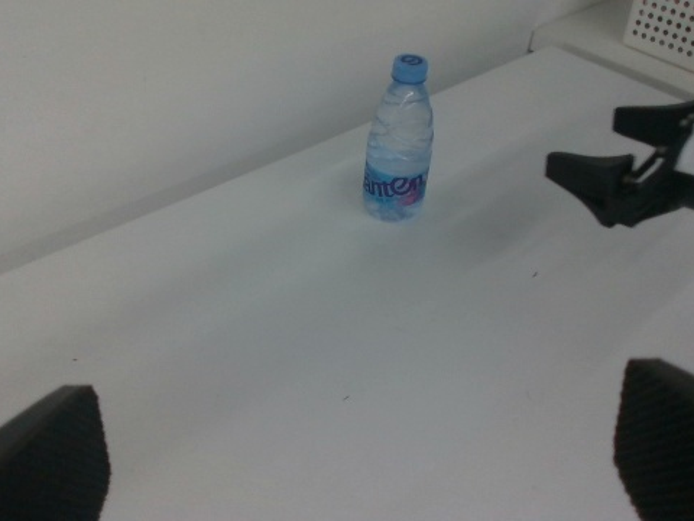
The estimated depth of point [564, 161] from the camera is 50.8 cm.
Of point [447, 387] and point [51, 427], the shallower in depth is point [51, 427].
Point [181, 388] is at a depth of 51.7 cm.
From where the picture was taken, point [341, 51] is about 77.6 cm away.
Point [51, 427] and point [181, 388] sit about 43.3 cm from each other.
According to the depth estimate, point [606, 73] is 91.6 cm from the camera.
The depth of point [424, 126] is 61.6 cm.
